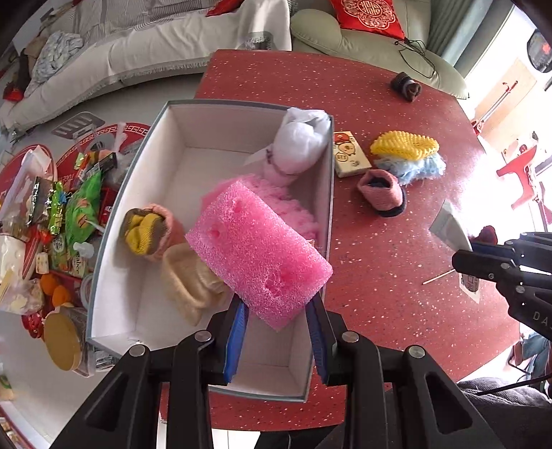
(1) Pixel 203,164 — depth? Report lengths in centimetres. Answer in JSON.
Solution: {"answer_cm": 30.2}
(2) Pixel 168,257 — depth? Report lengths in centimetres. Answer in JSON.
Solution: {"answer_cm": 18.9}
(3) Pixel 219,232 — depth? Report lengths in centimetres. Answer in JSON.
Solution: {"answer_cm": 10.8}
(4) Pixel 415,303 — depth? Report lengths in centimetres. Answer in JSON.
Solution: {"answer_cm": 25.6}
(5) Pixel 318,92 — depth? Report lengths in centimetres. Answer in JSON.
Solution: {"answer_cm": 38.0}
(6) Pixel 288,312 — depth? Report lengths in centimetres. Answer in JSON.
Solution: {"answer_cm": 10.2}
